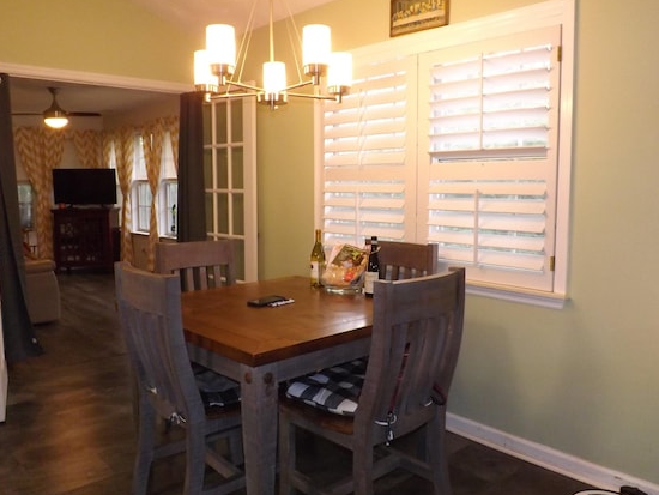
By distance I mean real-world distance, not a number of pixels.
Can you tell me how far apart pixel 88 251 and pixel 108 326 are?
11.4 feet

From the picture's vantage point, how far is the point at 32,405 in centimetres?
318

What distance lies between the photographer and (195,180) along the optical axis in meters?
4.18

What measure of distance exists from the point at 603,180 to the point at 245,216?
2.41 m

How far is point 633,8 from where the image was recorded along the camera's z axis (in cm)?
207

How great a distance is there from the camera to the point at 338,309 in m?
2.23

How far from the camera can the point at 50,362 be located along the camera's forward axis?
3.95m

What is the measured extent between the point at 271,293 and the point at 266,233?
1400 millimetres

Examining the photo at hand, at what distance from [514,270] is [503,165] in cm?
49

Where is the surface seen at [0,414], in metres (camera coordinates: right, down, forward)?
(-1.76, 0.89, 2.92)

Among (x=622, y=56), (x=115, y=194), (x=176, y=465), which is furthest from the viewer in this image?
(x=115, y=194)

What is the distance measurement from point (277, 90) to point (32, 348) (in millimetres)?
2841

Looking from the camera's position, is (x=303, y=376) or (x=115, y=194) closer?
(x=303, y=376)

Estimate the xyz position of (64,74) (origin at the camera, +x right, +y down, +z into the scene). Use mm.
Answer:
(-1794, -1167, 3612)

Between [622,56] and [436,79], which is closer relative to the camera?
[622,56]

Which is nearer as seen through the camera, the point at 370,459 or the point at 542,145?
the point at 370,459

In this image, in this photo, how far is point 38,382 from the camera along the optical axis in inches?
139

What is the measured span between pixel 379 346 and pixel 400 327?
9 cm

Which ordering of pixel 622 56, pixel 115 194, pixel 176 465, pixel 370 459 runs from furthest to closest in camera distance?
pixel 115 194
pixel 176 465
pixel 622 56
pixel 370 459

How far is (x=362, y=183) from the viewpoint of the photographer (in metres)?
3.17

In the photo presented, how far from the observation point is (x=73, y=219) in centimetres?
786

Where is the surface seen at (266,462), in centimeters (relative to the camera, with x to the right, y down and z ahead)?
(-21, 70, 177)

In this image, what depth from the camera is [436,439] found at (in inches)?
79.1
